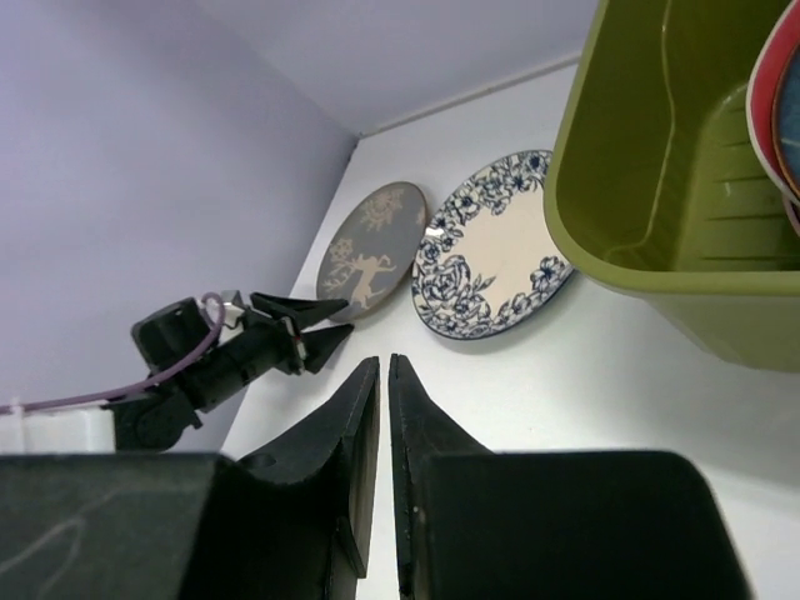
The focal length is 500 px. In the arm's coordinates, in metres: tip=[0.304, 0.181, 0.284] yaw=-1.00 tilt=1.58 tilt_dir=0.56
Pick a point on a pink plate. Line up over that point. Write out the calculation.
Pink plate: pixel (776, 53)
Where the gripper would land: (689, 541)
Gap right in the image ~ 0.169 m
Gap up in the image ~ 0.213 m
Image right, in the arm's axes = (cos(yaw), sin(yaw)) = (cos(-1.00), sin(-1.00)) = (0.540, -0.841)
Image up, in the arm's axes = (-sin(yaw), cos(yaw)) = (0.841, 0.540)
Move = gap right * image right + gap up * image up = 0.169 * (0.540, -0.841) + 0.213 * (0.841, 0.540) = (0.270, -0.027) m
Goal = tip + move = (0.304, 0.181) + (0.270, -0.027) = (0.574, 0.154) m
Distance to move = sqrt(0.270**2 + (-0.027)**2) = 0.271 m
Lined up to begin with (within 0.02 m)? 0.271 >= 0.02, so no
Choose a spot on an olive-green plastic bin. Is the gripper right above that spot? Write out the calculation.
Olive-green plastic bin: pixel (663, 203)
Where the gripper would land: (689, 541)
Gap right in the image ~ 0.078 m (as if seen from straight overhead; perspective puts the point's pixel left of the landing spot)
Gap up in the image ~ 0.185 m
Image right, in the arm's axes = (cos(yaw), sin(yaw)) = (cos(-1.00), sin(-1.00)) = (0.540, -0.841)
Image up, in the arm's axes = (-sin(yaw), cos(yaw)) = (0.841, 0.540)
Move = gap right * image right + gap up * image up = 0.078 * (0.540, -0.841) + 0.185 * (0.841, 0.540) = (0.198, 0.034) m
Goal = tip + move = (0.304, 0.181) + (0.198, 0.034) = (0.502, 0.215) m
Distance to move = sqrt(0.198**2 + 0.034**2) = 0.201 m
Lined up (within 0.02 m)? 0.201 >= 0.02, so no
